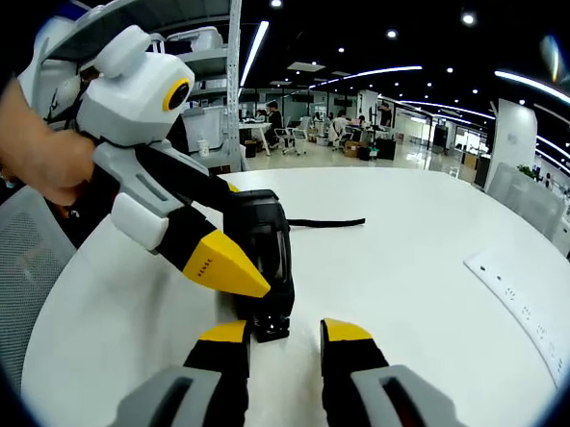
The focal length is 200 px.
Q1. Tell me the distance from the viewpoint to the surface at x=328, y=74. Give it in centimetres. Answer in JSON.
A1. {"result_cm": 506.8}

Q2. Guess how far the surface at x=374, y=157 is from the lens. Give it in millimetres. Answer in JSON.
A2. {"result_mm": 4278}

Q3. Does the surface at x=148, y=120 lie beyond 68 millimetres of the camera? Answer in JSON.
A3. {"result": true}

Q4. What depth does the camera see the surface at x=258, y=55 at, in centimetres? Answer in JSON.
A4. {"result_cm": 399.1}

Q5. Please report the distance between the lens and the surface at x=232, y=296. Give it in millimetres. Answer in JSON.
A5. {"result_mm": 165}

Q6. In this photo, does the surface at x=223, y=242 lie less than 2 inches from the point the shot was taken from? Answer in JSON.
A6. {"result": false}

